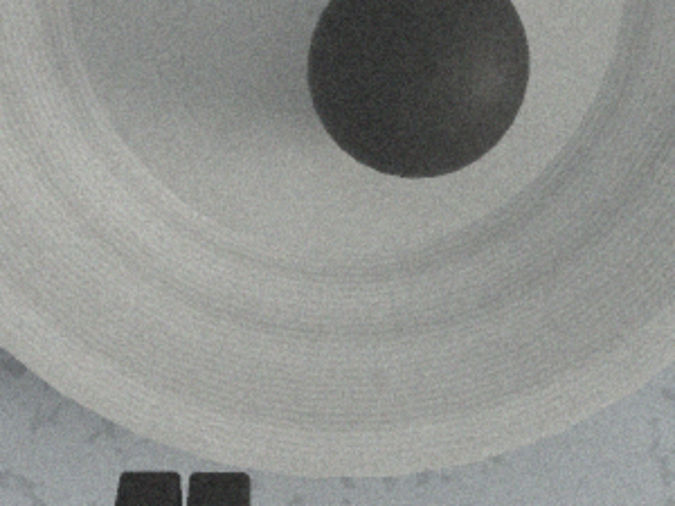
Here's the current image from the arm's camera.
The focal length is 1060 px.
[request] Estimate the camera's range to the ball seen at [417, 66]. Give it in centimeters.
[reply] about 17.3 centimeters
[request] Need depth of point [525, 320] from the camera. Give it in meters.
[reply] about 0.211 meters
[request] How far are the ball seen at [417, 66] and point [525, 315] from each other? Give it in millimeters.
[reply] about 63 millimeters
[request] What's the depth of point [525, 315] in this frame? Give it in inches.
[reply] about 8.3 inches
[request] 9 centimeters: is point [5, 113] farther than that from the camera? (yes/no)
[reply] yes
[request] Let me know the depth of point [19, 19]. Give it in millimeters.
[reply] about 201 millimeters
